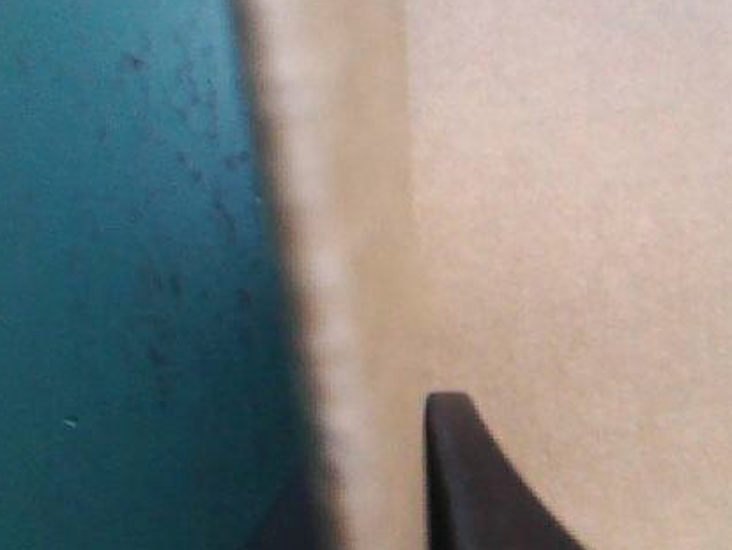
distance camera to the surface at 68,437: 0.230 m
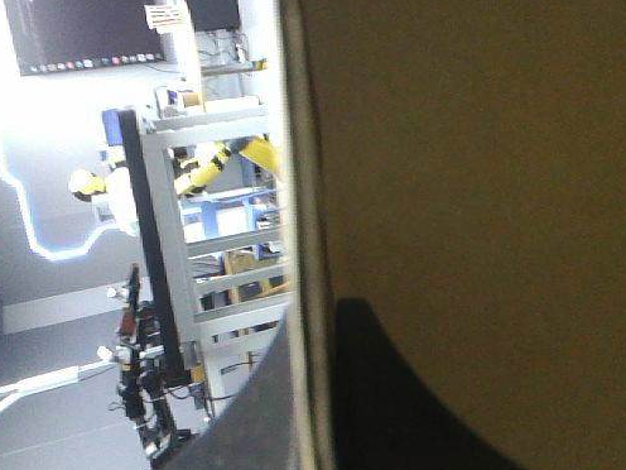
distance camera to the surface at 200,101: 3.612 m
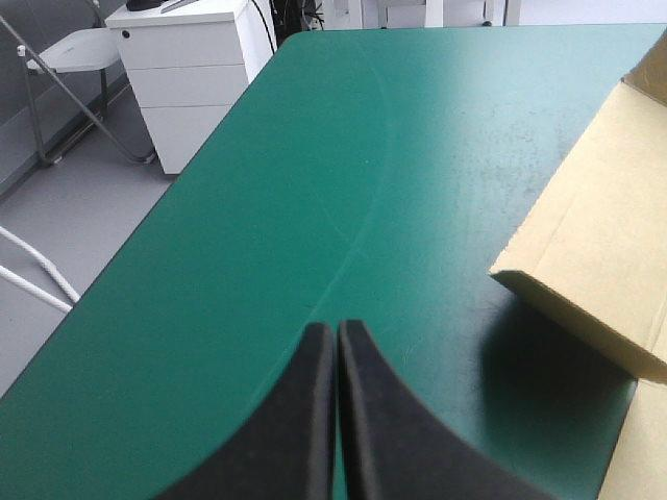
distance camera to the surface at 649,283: 0.268 m
